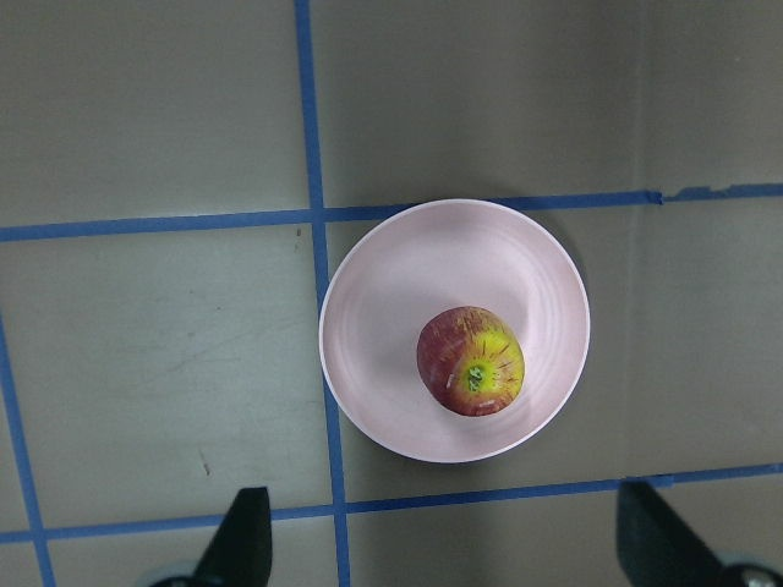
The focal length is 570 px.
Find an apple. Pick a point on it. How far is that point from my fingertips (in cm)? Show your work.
Where the fingertips would meet: at (438, 498), depth ~ 16.0 cm
Apple: at (469, 354), depth ~ 34.8 cm
Ahead = object depth - fingertip depth = 34.8 - 16.0 = 18.8 cm
Right of the fingertips ~ 3.3 cm
Down from the fingertips ~ -2.1 cm
Total distance = sqrt(ahead**2 + right**2 + down**2) = sqrt(18.8**2 + 3.3**2 + (-2.1)**2) = 19.2 cm
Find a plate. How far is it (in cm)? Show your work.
Location: (442, 256)
Opposite edges: (319, 330), (589, 330)
Span in the image = 589 - 319 = 270 px
Real span ~ 19.0 cm
Depth = focal length * real span / span in the image = 570 * 19.0 / 270 = 40.1 cm
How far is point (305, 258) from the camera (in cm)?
39.2
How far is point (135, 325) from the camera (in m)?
0.389
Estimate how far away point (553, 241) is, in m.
0.388
